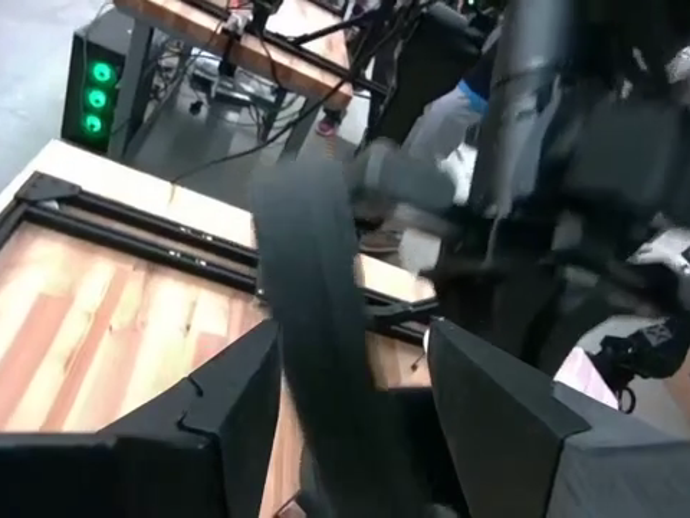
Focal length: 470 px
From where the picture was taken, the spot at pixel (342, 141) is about 2.95 metres away.
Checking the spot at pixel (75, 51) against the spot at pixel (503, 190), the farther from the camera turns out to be the spot at pixel (75, 51).
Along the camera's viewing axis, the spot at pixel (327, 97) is 1.57 metres out.
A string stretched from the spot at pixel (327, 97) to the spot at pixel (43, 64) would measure 1.81 metres.
